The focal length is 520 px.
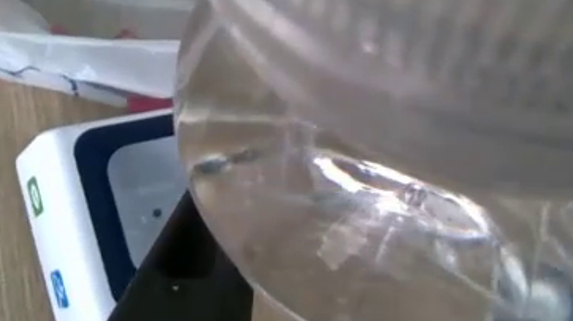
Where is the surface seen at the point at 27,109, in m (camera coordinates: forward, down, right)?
(0.292, -0.028, -0.138)

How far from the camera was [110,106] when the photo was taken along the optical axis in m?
0.299

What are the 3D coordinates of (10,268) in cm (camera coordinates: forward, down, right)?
(27.1, 5.3, -13.5)

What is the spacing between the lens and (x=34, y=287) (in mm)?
273

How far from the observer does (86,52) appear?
255 mm

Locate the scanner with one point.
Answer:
[95, 234]

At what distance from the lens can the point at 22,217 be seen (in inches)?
10.99

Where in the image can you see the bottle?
(437,179)

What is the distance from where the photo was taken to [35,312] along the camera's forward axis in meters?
0.270

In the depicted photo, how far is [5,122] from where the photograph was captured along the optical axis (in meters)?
0.286

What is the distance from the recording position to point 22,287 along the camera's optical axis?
0.891 feet

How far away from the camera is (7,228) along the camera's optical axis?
275mm
